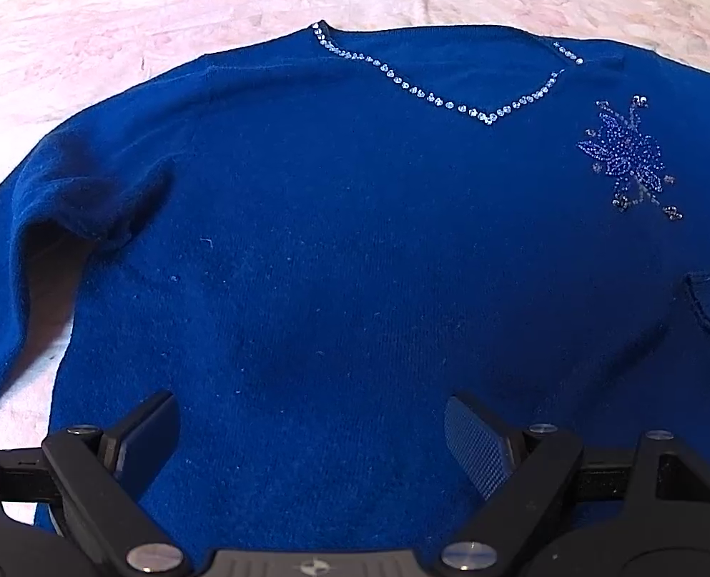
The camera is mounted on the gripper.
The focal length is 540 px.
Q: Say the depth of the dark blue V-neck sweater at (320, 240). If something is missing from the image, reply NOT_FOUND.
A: around 24.7 cm
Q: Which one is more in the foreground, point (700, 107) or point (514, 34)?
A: point (700, 107)
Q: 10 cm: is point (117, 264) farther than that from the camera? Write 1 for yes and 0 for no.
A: 1
